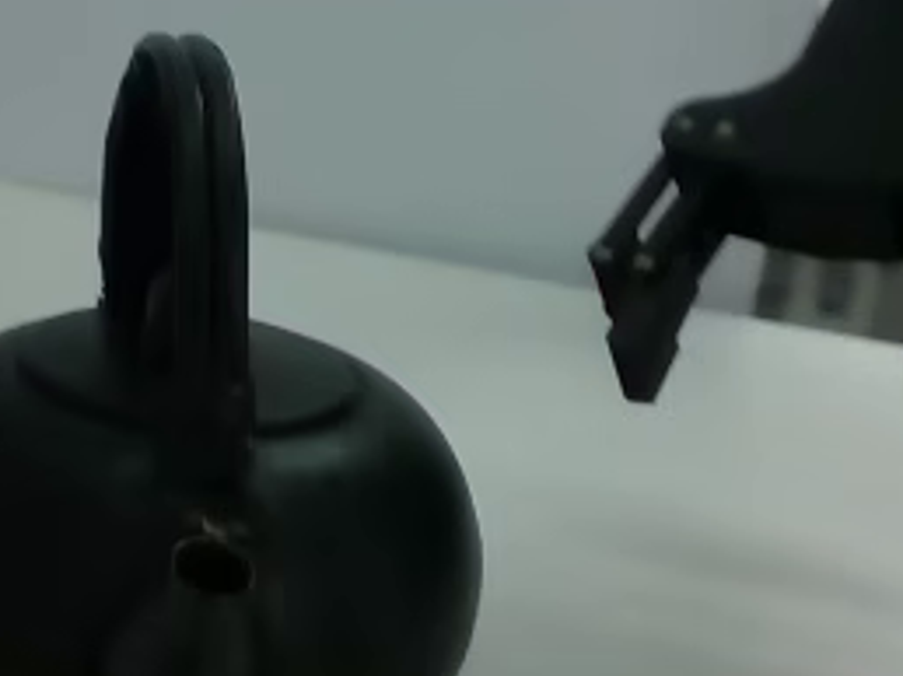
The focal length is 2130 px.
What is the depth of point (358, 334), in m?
0.775
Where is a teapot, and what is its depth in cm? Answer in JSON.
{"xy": [176, 544], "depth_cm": 40.7}
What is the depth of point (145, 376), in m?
0.433
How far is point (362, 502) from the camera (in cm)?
42.2
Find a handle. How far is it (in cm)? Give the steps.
Pixel: (176, 180)
Opposite edges: (170, 36), (178, 435)
Apparent span = √((178 - 170)² + (435 - 36)²) = 399 px
Actual span ≈ 7.9 cm
Depth = focal length · actual span / apparent span = 2130 · 7.9 / 399 = 42.2 cm
